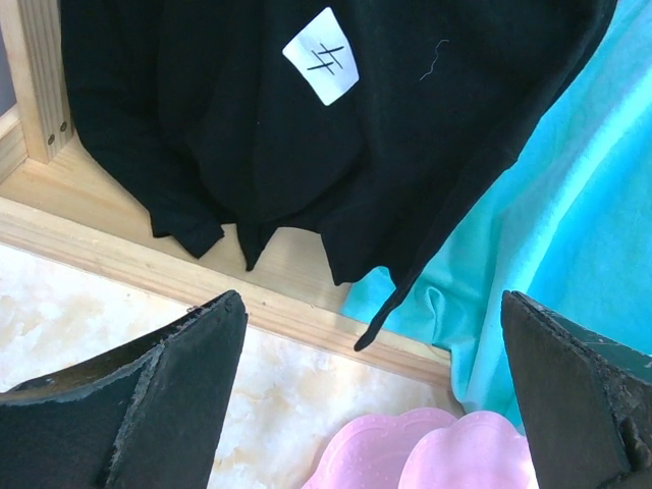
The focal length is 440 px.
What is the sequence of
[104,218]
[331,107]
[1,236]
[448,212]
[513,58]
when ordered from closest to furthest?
[513,58]
[448,212]
[331,107]
[1,236]
[104,218]

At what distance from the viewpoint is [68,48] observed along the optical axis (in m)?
0.40

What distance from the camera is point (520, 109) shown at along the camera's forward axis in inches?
8.45

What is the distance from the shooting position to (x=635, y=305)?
27.3 centimetres

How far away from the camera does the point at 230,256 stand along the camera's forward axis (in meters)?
0.47

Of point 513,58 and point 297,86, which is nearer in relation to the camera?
point 513,58

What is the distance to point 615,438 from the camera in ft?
0.24

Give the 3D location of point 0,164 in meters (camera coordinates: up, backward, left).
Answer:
(0.071, -0.420, 0.288)

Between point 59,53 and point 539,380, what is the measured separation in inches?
17.82

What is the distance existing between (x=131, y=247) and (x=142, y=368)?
332 millimetres

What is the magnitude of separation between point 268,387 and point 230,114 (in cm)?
24.3

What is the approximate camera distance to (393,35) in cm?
25.8

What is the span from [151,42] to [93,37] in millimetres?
48

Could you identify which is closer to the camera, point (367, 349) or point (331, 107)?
point (331, 107)

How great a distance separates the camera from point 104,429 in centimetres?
7.5

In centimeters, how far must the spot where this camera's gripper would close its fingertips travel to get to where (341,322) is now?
27.7

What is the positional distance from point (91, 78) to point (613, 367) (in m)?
0.48

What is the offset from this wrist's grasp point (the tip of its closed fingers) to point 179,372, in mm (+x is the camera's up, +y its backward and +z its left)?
(-10, 46, 48)

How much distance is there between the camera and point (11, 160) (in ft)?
1.42

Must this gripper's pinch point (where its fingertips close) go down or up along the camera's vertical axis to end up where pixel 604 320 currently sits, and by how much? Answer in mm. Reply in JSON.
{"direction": "down", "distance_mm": 36}

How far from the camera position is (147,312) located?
419 mm

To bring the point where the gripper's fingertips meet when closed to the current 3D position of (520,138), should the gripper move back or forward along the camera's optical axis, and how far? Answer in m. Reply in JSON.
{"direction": "forward", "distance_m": 0.066}

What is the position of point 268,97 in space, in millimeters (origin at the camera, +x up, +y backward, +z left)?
(107, -326, 41)

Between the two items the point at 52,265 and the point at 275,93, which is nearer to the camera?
the point at 275,93

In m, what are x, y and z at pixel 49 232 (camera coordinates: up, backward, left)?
(0.010, -0.387, 0.227)

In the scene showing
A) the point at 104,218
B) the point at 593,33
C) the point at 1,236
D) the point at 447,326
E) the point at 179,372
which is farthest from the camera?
the point at 447,326

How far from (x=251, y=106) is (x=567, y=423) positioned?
31.1 cm
